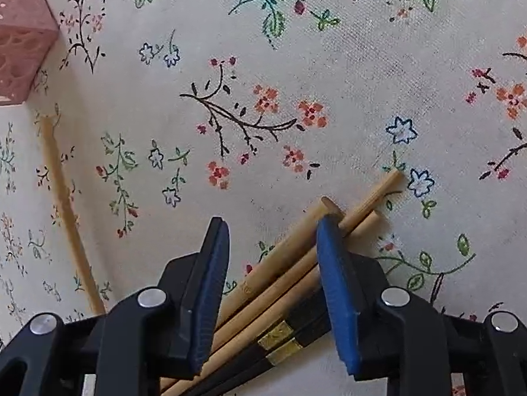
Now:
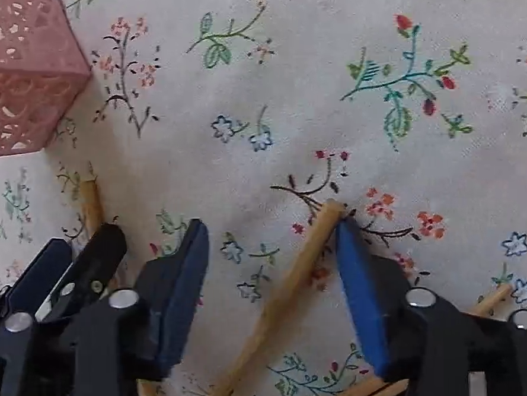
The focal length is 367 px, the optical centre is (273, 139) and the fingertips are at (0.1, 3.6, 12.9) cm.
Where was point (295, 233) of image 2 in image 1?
[200, 134]
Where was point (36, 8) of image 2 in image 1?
out of view
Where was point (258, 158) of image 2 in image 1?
[170, 73]
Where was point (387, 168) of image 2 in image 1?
[269, 65]
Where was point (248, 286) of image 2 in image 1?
[170, 191]
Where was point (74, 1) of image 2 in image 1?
out of view
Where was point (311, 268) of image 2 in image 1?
[214, 167]
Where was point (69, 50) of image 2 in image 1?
[42, 14]
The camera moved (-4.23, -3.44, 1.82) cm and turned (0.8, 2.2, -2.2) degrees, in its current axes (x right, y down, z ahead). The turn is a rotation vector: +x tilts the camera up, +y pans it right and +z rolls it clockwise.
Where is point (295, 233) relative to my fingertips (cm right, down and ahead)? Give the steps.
In image 1: (200, 134)
Lens distortion: small
With the camera's turn undone = (200, 134) rotated by (-0.8, -2.2, 2.2) degrees = (185, 136)
Shift in x = 185 - 295 = -110 px
Pixels from centre = 185 - 273 = -88 px
Depth = (focal length · move right - pixels from centre · move ahead) / shift = (367 · (-4.23) - (-88) · 1.82) / (-110) = (-1552.41 - (-160.16)) / (-110) = -1392.25 / (-110) = 12.7 cm
Right of the camera = (x - centre x) · depth / focal length = (295 - 273) · 12.7 / 367 = 0.8 cm
Down from the camera = (y - centre y) · depth / focal length = (233 - 139) · 12.7 / 367 = 3.3 cm
Offset = (right, down, depth) - fingertips = (0.8, 3.3, 12.7) - (0.1, 3.6, 12.9) = (0.7, -0.3, -0.2) cm
If I closed now, would that point be between the fingertips? yes
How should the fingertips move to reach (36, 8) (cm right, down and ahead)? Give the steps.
In image 1: out of view, so can't triangulate
Estimated depth ≈ 14.8 cm
Right of the camera ≈ -12.0 cm
Down from the camera ≈ -6.7 cm
Offset = (right, down, depth) - fingertips = (-12.0, -6.7, 14.8) - (0.1, 3.6, 12.9) = (-12.1, -10.3, 1.9) cm
If I closed now, would that point be between the fingertips? no
